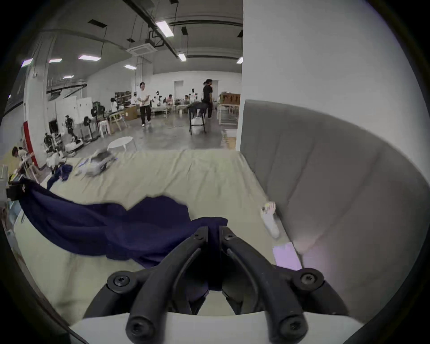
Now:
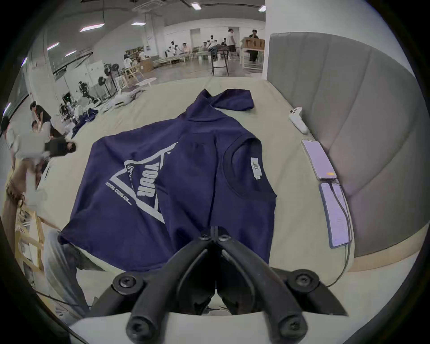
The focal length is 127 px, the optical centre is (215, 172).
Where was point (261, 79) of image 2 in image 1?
[234, 151]
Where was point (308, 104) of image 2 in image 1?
[285, 196]
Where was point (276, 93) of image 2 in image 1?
[249, 174]
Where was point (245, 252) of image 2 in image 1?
on the gripper
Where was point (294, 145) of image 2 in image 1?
hidden
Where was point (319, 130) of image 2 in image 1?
[294, 232]
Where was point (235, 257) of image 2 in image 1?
on the gripper
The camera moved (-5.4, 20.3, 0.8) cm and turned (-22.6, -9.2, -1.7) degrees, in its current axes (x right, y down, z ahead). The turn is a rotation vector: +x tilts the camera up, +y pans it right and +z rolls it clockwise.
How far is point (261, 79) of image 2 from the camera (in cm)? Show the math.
Same point in image 1: (234, 151)
Lens distortion: too large to triangulate
Depth by eye ≈ 73.3 cm
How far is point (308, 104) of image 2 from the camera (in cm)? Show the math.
Same point in image 1: (285, 196)
Lens distortion: too large to triangulate
Depth by eye ≈ 34.2 cm
